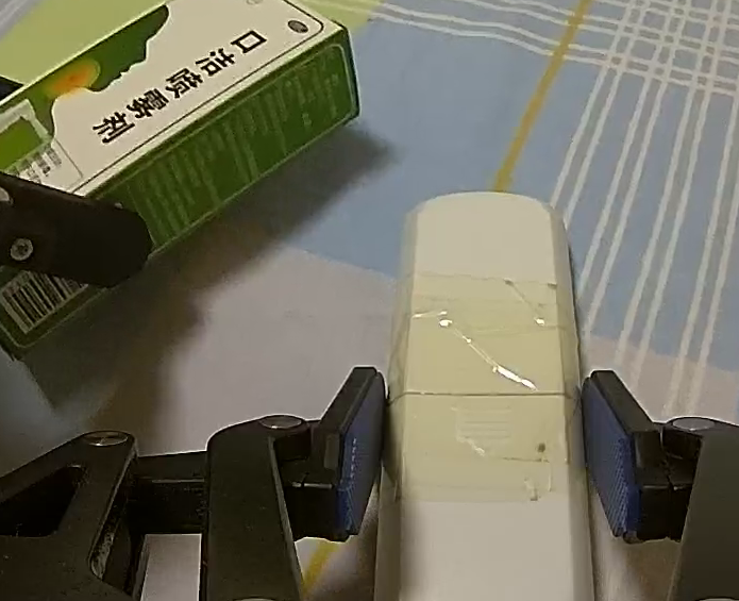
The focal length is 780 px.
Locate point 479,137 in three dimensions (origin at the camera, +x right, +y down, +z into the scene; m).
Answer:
(0.031, -0.046, 0.224)

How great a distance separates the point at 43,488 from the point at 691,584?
0.219ft

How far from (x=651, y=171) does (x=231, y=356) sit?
12.2cm

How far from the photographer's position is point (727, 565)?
64 millimetres

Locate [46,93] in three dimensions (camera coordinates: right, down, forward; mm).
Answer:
(-85, -51, 190)

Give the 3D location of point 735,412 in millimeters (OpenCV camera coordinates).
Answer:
(81, 27, 166)

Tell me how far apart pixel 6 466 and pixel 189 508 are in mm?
121

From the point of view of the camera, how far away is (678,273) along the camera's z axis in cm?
18.8

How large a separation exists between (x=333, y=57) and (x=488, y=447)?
108 millimetres

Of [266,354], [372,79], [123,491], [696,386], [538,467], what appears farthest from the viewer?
[372,79]

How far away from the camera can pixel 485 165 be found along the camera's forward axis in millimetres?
217

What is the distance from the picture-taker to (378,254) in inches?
8.07

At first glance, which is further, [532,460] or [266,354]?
[266,354]

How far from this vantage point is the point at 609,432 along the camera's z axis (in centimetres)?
11.0

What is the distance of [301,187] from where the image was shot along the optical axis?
0.727 ft

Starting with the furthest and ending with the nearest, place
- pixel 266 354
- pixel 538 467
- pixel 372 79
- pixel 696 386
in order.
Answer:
1. pixel 372 79
2. pixel 266 354
3. pixel 696 386
4. pixel 538 467

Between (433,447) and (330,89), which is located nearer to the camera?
(433,447)

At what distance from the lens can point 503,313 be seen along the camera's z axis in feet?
0.490

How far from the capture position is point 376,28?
258 millimetres

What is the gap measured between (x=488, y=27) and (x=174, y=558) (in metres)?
0.189

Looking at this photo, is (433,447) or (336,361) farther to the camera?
(336,361)

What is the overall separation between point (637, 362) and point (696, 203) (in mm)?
53

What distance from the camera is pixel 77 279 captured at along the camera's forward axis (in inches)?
6.35
